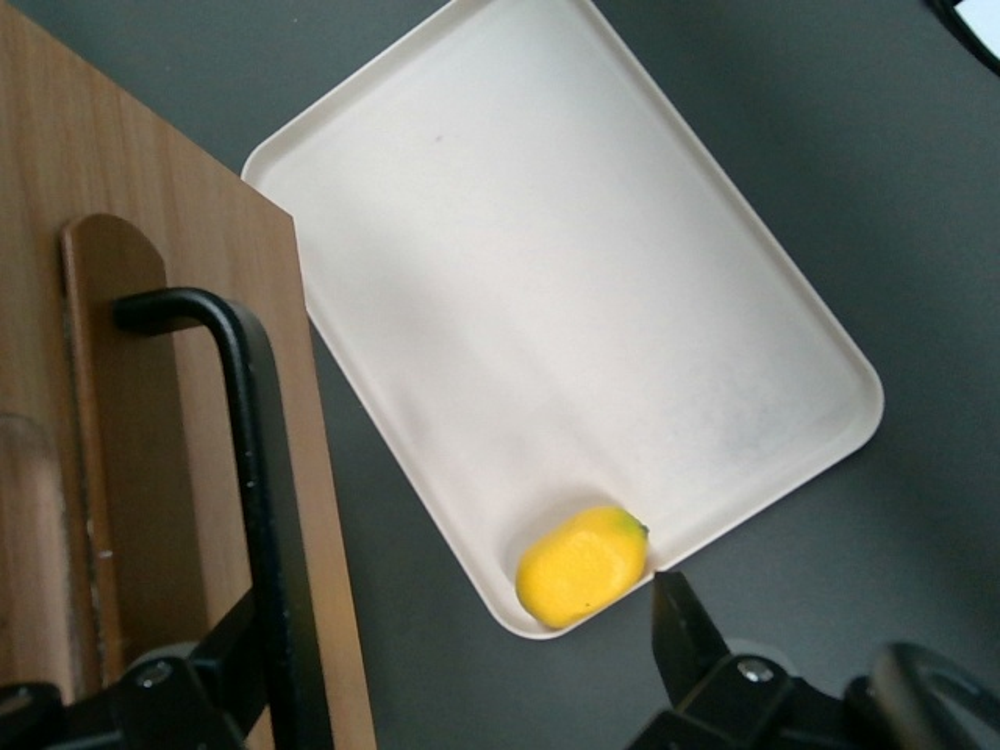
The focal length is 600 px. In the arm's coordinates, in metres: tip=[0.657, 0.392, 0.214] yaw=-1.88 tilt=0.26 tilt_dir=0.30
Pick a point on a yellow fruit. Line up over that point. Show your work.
Yellow fruit: at (588, 561)
Going straight down, the gripper lands at: (549, 489)
Gap right in the image ≈ 0.024 m
Gap up in the image ≈ -0.034 m
Image right, in the arm's axes = (cos(yaw), sin(yaw)) = (cos(-1.88), sin(-1.88)) = (-0.304, -0.953)
Image up, in the arm's axes = (-sin(yaw), cos(yaw)) = (0.953, -0.304)
Move = gap right × image right + gap up × image up = 0.024 × (-0.304, -0.953) + (-0.034) × (0.953, -0.304) = (-0.040, -0.013) m
Target = tip + move = (0.657, 0.392) + (-0.040, -0.013) = (0.617, 0.379) m
Length of the move = √((-0.040)² + (-0.013)²) = 0.042 m
Lined up to begin with (within 0.02 m)? 0.042 ≥ 0.02, so no
